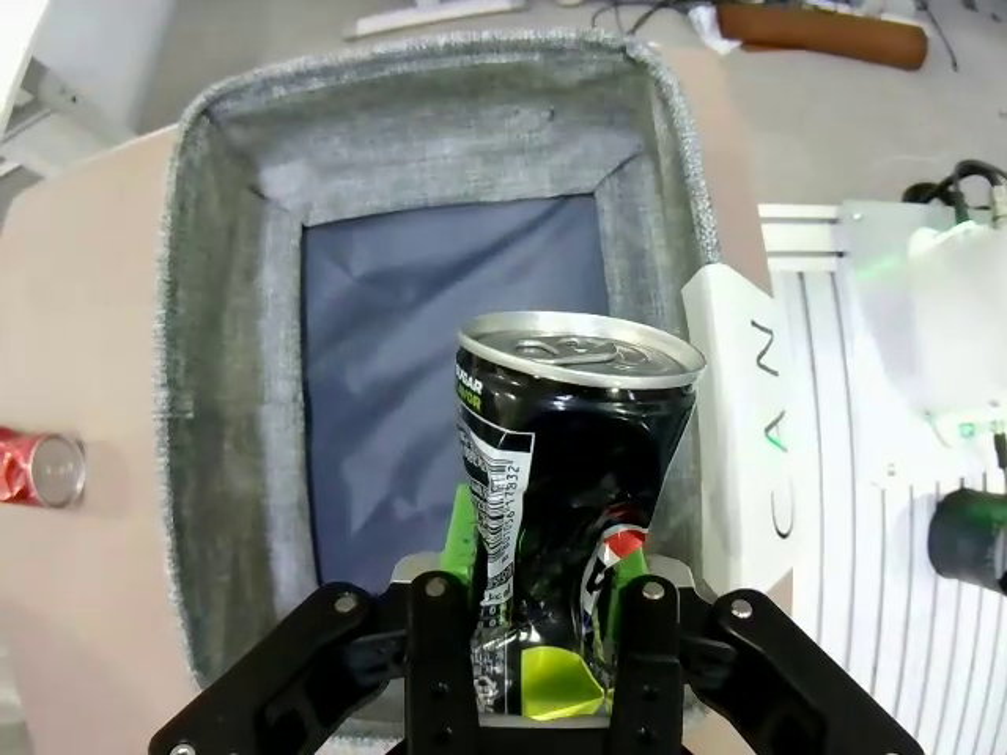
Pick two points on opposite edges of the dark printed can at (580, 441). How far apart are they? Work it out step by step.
Real span ≈ 7.5 cm
Opposite edges: (580, 315), (580, 650)
Apparent span = 650 - 315 = 335 px
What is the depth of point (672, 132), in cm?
21.5
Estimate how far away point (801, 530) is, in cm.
39.5
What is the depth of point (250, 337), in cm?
27.5
